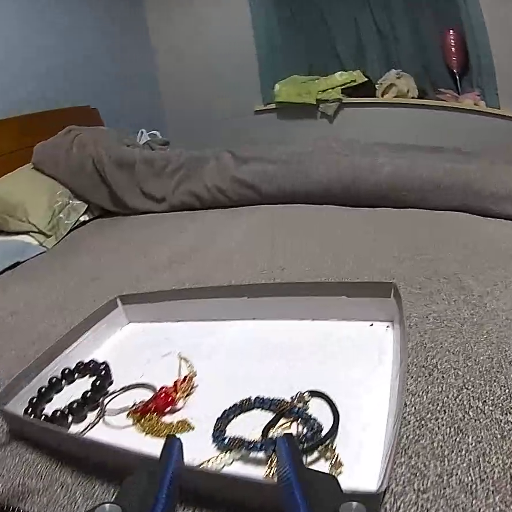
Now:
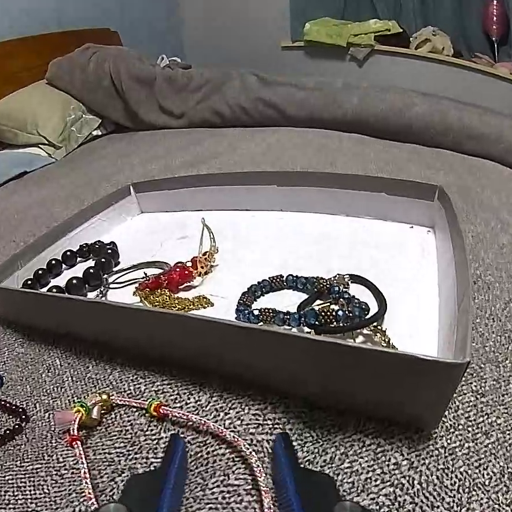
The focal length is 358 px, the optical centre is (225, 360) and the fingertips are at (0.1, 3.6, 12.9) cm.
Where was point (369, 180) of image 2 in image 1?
[330, 285]
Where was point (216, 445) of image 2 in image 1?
out of view
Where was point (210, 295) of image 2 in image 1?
[191, 418]
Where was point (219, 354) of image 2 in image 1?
[195, 483]
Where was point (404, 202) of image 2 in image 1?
[363, 302]
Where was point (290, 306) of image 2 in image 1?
[256, 428]
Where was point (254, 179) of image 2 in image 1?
[227, 292]
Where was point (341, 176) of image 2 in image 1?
[305, 284]
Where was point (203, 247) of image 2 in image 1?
[183, 374]
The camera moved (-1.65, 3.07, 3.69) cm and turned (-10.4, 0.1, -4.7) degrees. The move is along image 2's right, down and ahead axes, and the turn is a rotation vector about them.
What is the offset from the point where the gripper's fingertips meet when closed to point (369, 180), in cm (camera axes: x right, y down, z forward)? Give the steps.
Same point in image 1: (330, 285)
Lens distortion: too large to triangulate
Depth ≈ 22.6 cm
Right of the camera ≈ 10.7 cm
Down from the camera ≈ -13.4 cm
From the fingertips = (right, down, depth) − fingertips = (10.7, -13.4, 22.6) − (0.1, 3.6, 12.9) = (10.6, -17.0, 9.7) cm
If I closed now, would that point be between the fingertips? no
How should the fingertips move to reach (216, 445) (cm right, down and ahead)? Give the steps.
Same point in image 1: out of view, so can't triangulate
Depth ≈ 12.3 cm
Right of the camera = (x − centre x) × depth ÷ focal length = (216 − 225) × 12.3 ÷ 358 = -0.3 cm
Down from the camera = (y − centre y) × depth ÷ focal length = (445 − 360) × 12.3 ÷ 358 = 2.9 cm
From the fingertips = (right, down, depth) − fingertips = (-0.3, 2.9, 12.3) − (0.1, 3.6, 12.9) = (-0.4, -0.7, -0.6) cm
If I closed now, would that point be between the fingertips? yes
